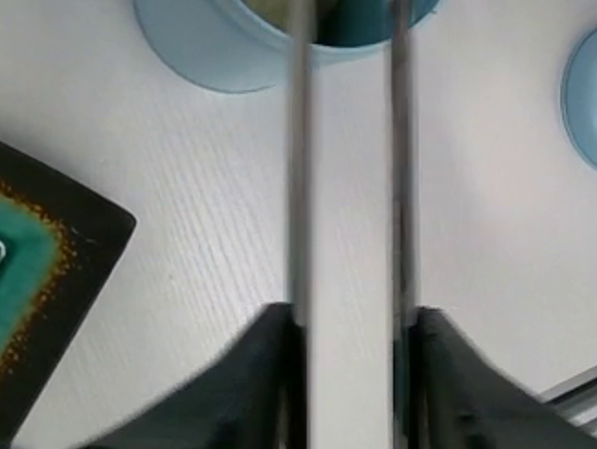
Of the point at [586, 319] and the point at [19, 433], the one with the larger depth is the point at [586, 319].
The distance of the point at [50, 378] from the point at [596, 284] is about 14 inches.
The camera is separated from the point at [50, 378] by 14 inches.
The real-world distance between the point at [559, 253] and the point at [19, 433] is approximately 14 inches.
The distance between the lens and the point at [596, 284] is 19 inches.
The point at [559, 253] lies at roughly 19 inches from the camera.
